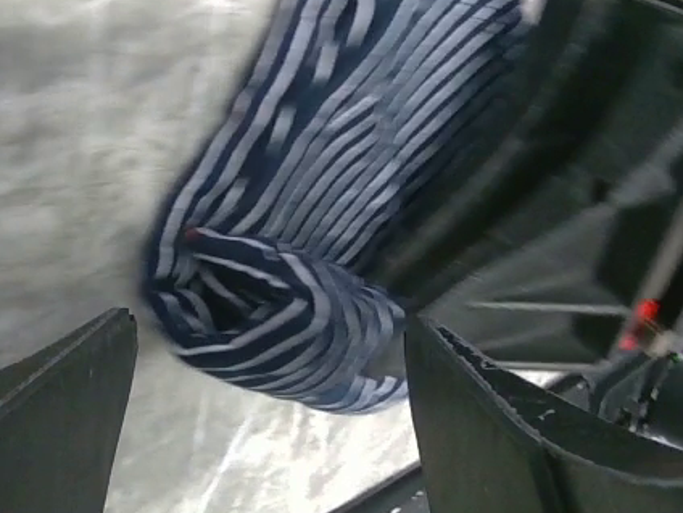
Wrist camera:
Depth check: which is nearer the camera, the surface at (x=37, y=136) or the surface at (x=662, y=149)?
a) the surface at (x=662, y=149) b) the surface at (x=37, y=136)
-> b)
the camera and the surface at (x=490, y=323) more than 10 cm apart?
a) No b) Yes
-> b)
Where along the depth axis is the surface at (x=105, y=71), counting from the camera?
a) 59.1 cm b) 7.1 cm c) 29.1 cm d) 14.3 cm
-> d)
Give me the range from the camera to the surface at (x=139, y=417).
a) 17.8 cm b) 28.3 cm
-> a)
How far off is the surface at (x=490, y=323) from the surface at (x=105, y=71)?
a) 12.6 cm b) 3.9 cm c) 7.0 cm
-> a)
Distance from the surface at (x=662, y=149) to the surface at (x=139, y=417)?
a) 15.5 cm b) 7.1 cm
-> a)
